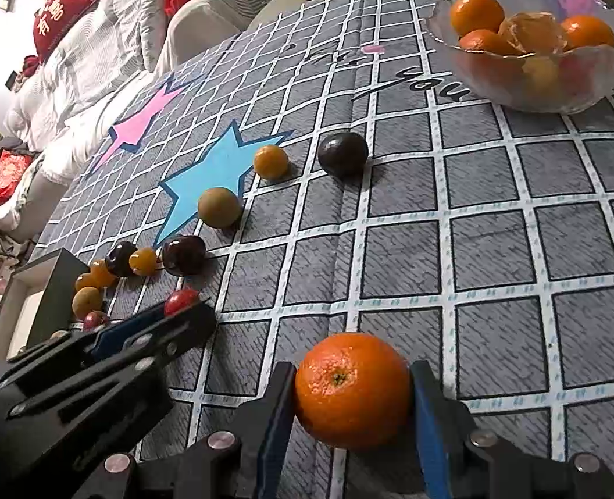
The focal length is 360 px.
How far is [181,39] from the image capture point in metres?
0.821

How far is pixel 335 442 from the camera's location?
9.6 cm

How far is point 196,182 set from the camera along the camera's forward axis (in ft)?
0.904

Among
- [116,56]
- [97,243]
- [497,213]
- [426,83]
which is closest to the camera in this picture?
[497,213]

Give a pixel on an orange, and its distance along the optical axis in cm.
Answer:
[353, 390], 9.5 cm

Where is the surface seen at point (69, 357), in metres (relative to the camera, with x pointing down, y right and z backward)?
(0.049, -0.120, -0.143)

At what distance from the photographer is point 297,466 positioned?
120 millimetres

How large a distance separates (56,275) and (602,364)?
37.3 cm

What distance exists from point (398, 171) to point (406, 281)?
65mm

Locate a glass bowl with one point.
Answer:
[600,78]

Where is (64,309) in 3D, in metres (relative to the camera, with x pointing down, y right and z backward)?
(0.047, -0.221, -0.266)

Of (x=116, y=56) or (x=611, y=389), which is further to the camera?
(x=116, y=56)

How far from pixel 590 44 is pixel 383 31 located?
218mm

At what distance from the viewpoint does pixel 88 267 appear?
298mm

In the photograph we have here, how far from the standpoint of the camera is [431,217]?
157 millimetres

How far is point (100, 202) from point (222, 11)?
0.701 meters

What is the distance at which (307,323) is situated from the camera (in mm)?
154

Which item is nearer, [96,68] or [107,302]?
[107,302]

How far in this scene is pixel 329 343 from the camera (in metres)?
0.109
